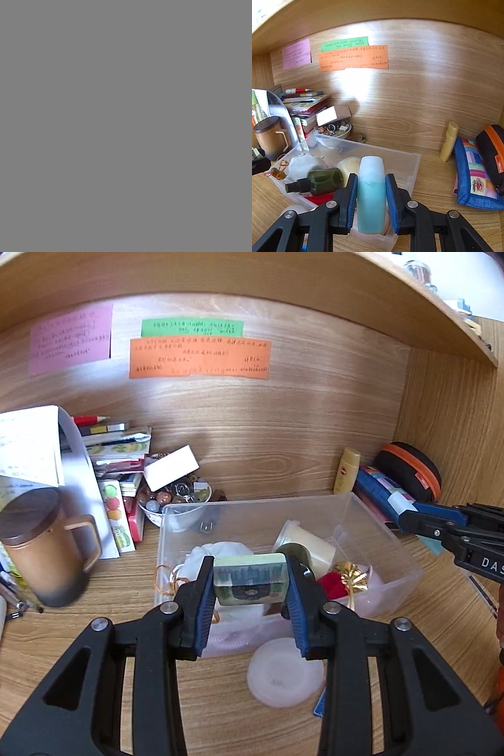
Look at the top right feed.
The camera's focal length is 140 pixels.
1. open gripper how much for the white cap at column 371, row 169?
2.3 cm
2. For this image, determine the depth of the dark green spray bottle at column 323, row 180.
I'd say 19.7 cm.
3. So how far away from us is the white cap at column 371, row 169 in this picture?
The camera is 12.1 cm from the white cap at column 371, row 169.
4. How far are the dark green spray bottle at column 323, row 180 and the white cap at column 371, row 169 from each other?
The distance is about 10.9 cm.
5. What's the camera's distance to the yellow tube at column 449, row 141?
Depth: 28.8 cm.
